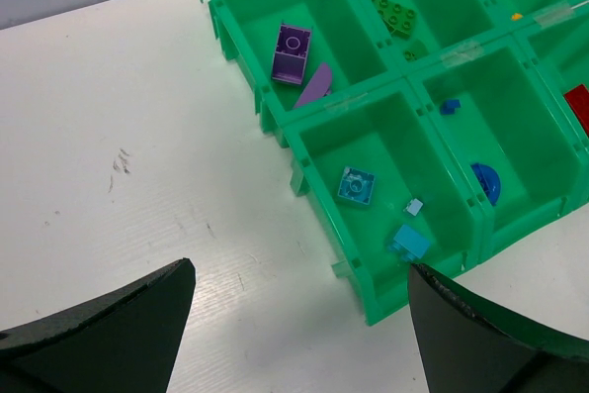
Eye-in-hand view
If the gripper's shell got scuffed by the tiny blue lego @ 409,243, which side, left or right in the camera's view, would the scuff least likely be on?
left

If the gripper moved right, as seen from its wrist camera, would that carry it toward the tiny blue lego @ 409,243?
yes

